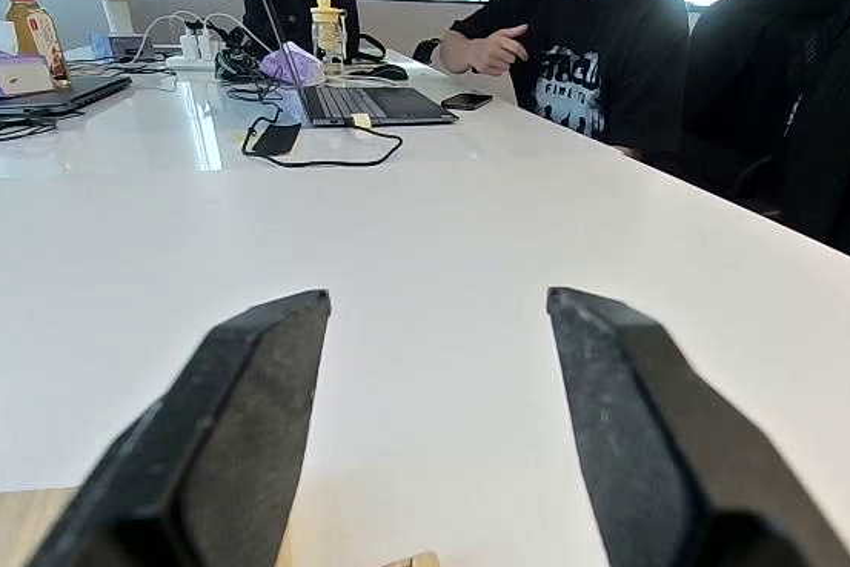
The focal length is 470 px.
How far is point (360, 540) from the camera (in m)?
0.149
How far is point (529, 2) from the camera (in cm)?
93.2
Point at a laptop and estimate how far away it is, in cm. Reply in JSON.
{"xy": [394, 109], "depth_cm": 77.3}
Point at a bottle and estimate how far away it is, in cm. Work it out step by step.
Pixel: (31, 20)
Opposite edges: (17, 33), (53, 20)
Apparent size = sqrt((53 - 17)^2 + (33 - 20)^2) = 38 px
True size: about 6.0 cm
Distance from the camera = focal length * true size / apparent size = 470 * 6.0 / 38 = 74.2 cm
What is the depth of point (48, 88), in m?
0.744
